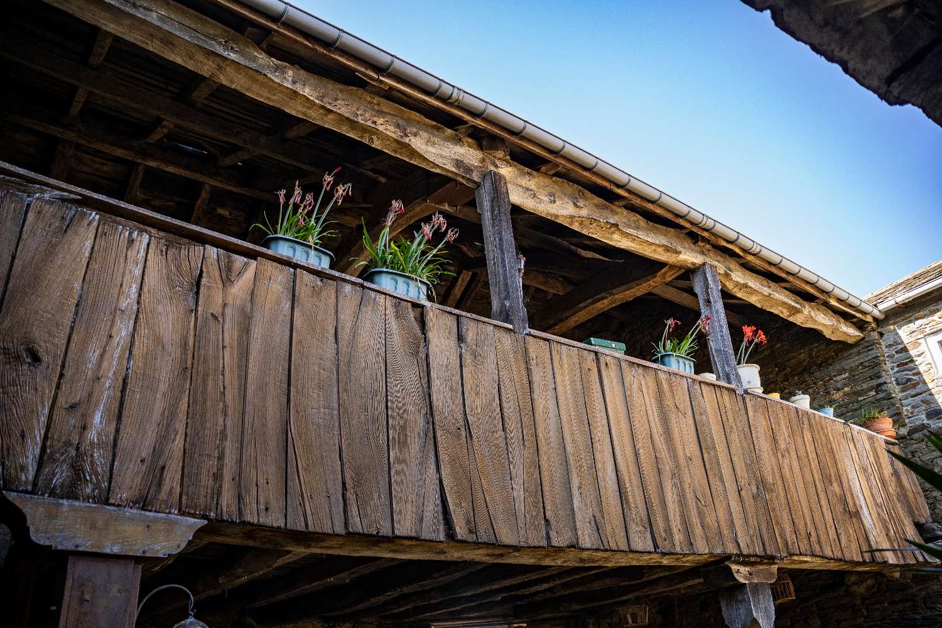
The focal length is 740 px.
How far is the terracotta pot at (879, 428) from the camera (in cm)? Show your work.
Endpoints: (861, 424), (896, 437)
Actual size ≈ 32.3 cm
Size in pixels = √((896 - 861)² + (437 - 424)²) = 37 px
Depth = focal length × actual size / size in pixels = 740 × 32.3 / 37 = 646.0 cm
